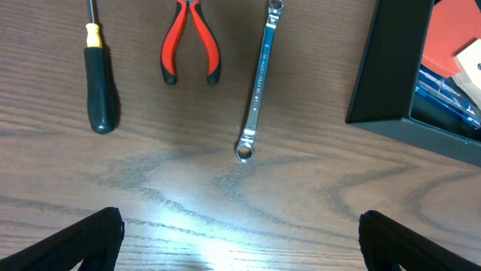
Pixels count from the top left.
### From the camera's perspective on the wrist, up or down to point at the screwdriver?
up

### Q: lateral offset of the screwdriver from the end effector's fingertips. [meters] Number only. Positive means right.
-0.122

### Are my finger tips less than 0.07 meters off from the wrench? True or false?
False

